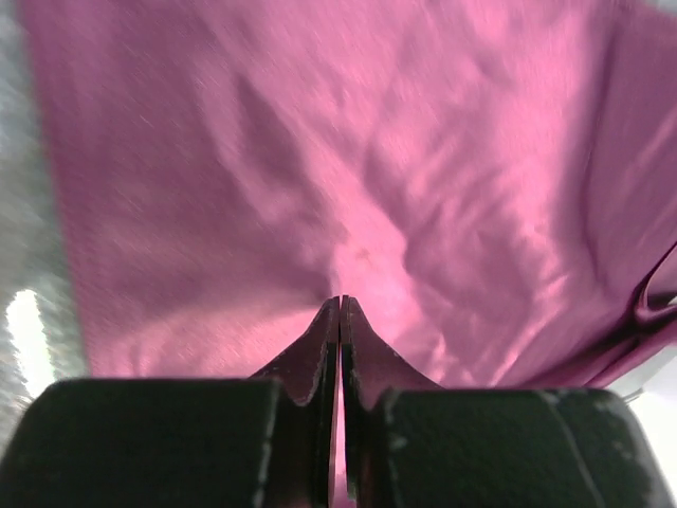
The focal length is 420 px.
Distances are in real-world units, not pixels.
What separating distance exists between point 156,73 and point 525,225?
160mm

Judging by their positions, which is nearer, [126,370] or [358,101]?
[358,101]

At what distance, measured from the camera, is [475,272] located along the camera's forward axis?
192 millimetres

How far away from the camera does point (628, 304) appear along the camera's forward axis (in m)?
0.32

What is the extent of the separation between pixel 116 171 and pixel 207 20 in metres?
0.04

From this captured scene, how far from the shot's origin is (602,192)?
0.20m

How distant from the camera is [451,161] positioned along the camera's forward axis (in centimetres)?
14.2

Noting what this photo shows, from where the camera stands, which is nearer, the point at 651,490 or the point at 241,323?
the point at 651,490

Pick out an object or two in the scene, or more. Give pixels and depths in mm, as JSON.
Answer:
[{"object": "napkin", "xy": [370, 159], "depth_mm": 126}]

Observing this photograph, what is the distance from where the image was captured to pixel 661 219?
246 mm

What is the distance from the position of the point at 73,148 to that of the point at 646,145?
0.23 m

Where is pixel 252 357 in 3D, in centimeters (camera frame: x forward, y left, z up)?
(15.8, 3.5, -3.9)

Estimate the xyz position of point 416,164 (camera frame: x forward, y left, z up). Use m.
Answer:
(0.135, -0.023, 0.030)

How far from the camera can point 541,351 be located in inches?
11.48

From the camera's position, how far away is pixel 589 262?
0.795ft

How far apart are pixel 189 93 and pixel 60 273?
0.185ft

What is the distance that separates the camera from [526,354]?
28.2cm

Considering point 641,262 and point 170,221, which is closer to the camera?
point 170,221
